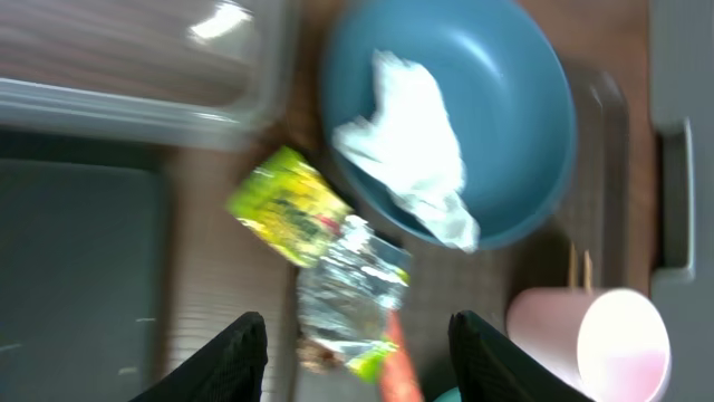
Query: I need the approach-axis distance from the fingertips to the large dark blue bowl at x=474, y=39.
Result: I'd say 0.262 m.
Query: So is the large dark blue bowl left of the fingers, or right of them?
Result: I'd say right.
